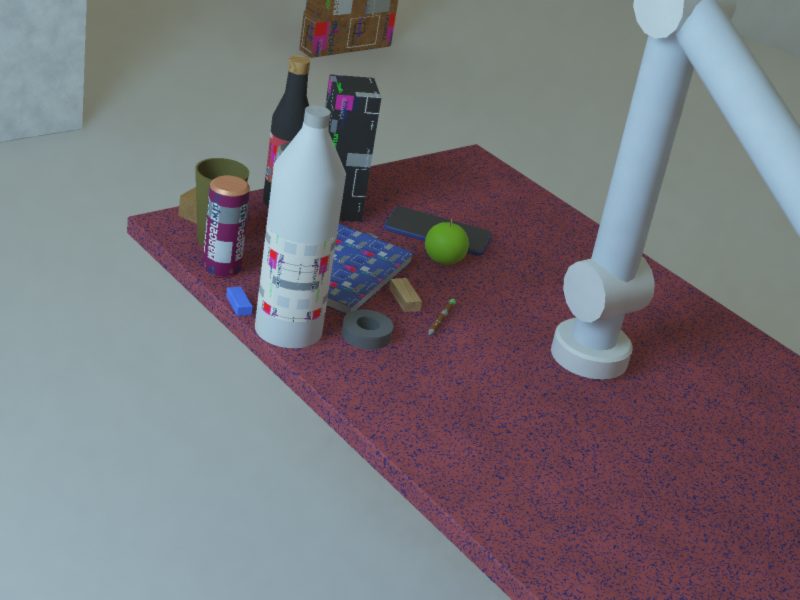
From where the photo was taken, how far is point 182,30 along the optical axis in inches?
170.15

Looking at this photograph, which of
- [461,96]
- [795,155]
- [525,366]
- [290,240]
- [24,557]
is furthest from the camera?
[461,96]

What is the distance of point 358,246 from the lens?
6.356 ft

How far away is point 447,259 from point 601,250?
0.299 meters

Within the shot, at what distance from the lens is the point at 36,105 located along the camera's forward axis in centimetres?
349.2

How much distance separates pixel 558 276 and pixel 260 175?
1.706 meters

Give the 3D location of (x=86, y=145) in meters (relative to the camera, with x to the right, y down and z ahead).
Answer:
(-0.824, -0.406, 3.546)

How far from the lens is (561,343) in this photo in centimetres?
177.0

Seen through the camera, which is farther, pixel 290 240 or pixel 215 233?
pixel 215 233

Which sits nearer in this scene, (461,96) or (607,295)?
(607,295)

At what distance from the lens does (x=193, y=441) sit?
2.580 meters

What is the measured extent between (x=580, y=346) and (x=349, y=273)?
33.8 centimetres

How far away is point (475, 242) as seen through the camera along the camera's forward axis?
201.7 centimetres

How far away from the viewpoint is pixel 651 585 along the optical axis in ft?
4.745

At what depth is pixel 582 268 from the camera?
5.640 ft

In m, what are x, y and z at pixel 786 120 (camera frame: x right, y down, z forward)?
(0.409, -0.190, 1.429)

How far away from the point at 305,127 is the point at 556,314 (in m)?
0.499
